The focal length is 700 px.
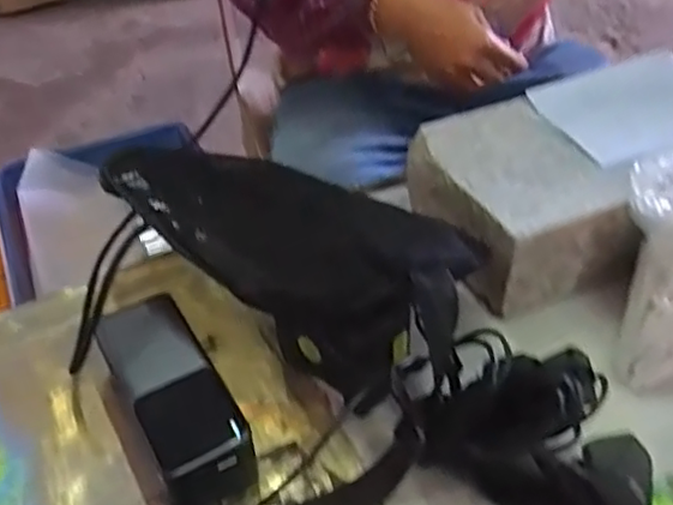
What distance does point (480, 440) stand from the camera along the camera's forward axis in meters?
0.356

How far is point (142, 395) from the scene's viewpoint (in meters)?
0.399

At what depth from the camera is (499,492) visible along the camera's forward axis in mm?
376

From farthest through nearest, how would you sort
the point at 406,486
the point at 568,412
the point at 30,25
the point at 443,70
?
the point at 30,25, the point at 443,70, the point at 406,486, the point at 568,412

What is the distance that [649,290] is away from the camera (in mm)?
446

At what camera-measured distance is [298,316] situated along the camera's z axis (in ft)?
1.351

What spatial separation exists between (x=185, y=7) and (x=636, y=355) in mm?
2016

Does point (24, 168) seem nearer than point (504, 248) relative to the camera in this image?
No

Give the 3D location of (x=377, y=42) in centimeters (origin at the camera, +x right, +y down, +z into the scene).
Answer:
(4.6, -23.6, 79.4)

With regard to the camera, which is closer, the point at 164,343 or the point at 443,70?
the point at 164,343

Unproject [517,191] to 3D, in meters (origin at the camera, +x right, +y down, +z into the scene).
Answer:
(0.123, -0.042, 0.482)

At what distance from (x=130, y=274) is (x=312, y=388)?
177 millimetres

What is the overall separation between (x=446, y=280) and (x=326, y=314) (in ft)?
0.230

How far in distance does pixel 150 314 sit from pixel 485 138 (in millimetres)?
272

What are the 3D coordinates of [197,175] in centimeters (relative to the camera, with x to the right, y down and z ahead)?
(-10.1, -5.6, 50.6)

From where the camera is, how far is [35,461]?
0.421 metres

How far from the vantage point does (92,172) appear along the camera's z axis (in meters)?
1.035

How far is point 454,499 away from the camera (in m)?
0.397

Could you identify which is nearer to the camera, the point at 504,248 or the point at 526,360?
the point at 526,360

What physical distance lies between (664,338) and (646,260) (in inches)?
2.11

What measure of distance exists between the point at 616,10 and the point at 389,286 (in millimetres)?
2145

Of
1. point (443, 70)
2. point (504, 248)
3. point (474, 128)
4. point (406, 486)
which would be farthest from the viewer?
point (443, 70)

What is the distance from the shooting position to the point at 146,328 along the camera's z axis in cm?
43.6
